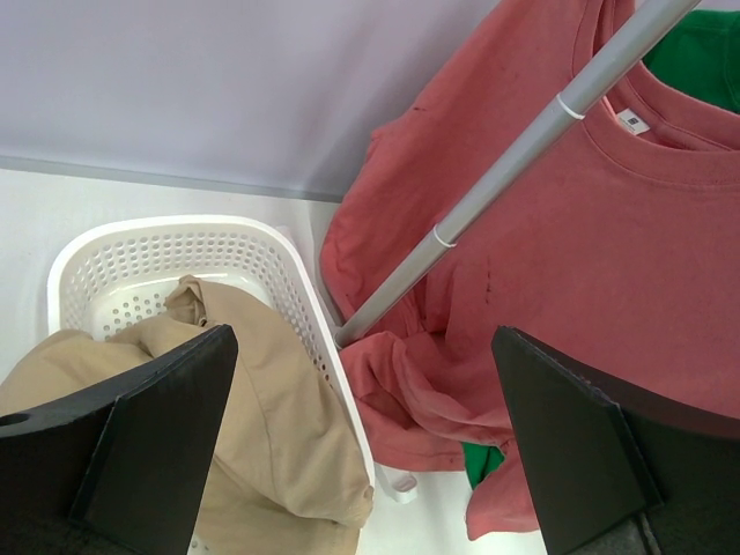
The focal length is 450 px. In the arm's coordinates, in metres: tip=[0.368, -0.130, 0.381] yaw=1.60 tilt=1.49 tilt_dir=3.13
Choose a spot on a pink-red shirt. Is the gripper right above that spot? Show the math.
Pink-red shirt: at (578, 266)
Going straight down, the gripper lands at: (223, 499)
Gap right in the picture ~ 0.204 m
Gap up in the picture ~ 0.139 m
Picture right, in the arm's axes = (cos(yaw), sin(yaw)) = (cos(1.60), sin(1.60)) = (-0.029, 1.000)
Picture up, in the arm's axes = (-sin(yaw), cos(yaw)) = (-1.000, -0.029)
Move = gap right * picture right + gap up * picture up = 0.204 * (-0.029, 1.000) + 0.139 * (-1.000, -0.029) = (-0.145, 0.200) m
Goal = tip + move = (0.368, -0.130) + (-0.145, 0.200) = (0.223, 0.070) m
Distance to move = sqrt((-0.145)**2 + 0.200**2) = 0.247 m
Lined up (within 0.02 m)? 0.247 >= 0.02, so no
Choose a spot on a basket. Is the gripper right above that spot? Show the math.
Basket: at (174, 231)
Going straight down, the gripper lands at: (223, 499)
Gap right in the picture ~ -0.103 m
Gap up in the picture ~ 0.244 m
Picture right, in the arm's axes = (cos(yaw), sin(yaw)) = (cos(1.60), sin(1.60)) = (-0.029, 1.000)
Picture up, in the arm's axes = (-sin(yaw), cos(yaw)) = (-1.000, -0.029)
Move = gap right * picture right + gap up * picture up = -0.103 * (-0.029, 1.000) + 0.244 * (-1.000, -0.029) = (-0.241, -0.110) m
Goal = tip + move = (0.368, -0.130) + (-0.241, -0.110) = (0.127, -0.240) m
Distance to move = sqrt((-0.241)**2 + (-0.110)**2) = 0.265 m
Lined up (within 0.02 m)? 0.265 >= 0.02, so no
